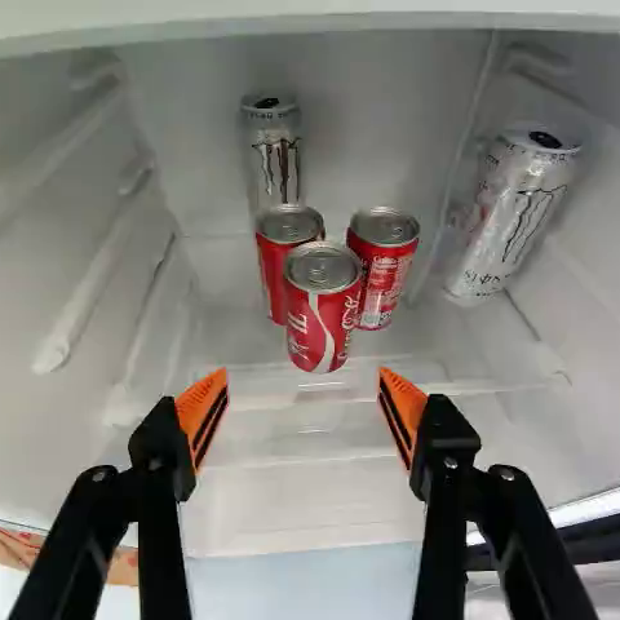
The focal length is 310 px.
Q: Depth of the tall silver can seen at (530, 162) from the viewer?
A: 21 cm, roughly.
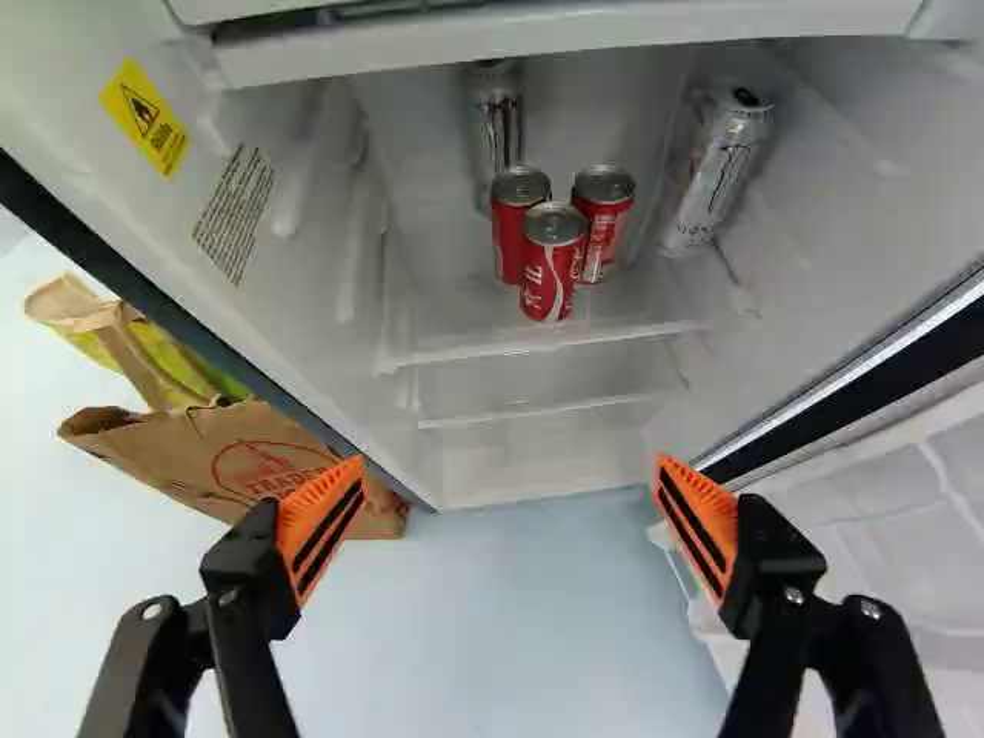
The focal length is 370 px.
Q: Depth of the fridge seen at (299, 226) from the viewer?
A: 24 cm, roughly.
